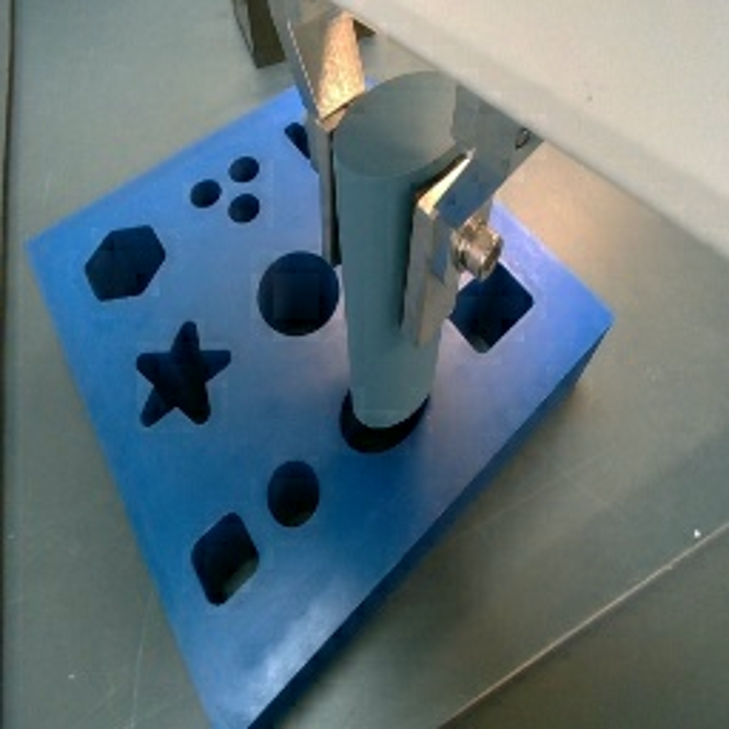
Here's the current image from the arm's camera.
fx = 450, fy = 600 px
The scene depth at the spot at pixel (x=659, y=525) is 23.2 centimeters.
The direct distance between the spot at pixel (x=528, y=573) and the spot at pixel (x=664, y=673) works out to 6.0 centimeters.
Straight-line distance, the spot at pixel (x=482, y=360) to the spot at pixel (x=152, y=135): 30.6 centimeters.
Given the spot at pixel (x=374, y=528) and the spot at pixel (x=482, y=360), the farther one from the lens is the spot at pixel (x=482, y=360).
Out of the spot at pixel (x=664, y=673) and the spot at pixel (x=152, y=135), closest to the camera is the spot at pixel (x=664, y=673).
Relative to the camera, the spot at pixel (x=528, y=573) sits at a depth of 22.1 centimeters.
In camera coordinates, the spot at pixel (x=320, y=511) has a depth of 18.4 centimeters.
